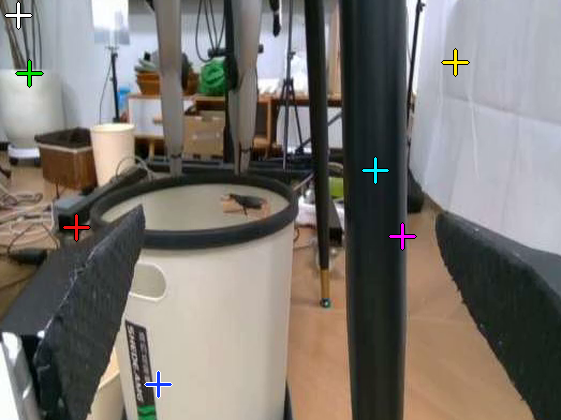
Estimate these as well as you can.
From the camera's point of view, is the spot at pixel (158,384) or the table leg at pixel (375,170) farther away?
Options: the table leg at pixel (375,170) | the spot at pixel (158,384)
the spot at pixel (158,384)
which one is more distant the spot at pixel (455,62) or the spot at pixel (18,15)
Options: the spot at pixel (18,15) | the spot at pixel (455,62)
the spot at pixel (18,15)
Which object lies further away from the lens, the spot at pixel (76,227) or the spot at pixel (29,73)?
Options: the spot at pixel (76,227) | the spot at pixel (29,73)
the spot at pixel (29,73)
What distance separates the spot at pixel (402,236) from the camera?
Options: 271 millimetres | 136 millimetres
271 millimetres
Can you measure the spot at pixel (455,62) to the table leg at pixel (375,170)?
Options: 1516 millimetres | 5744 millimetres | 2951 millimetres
1516 millimetres
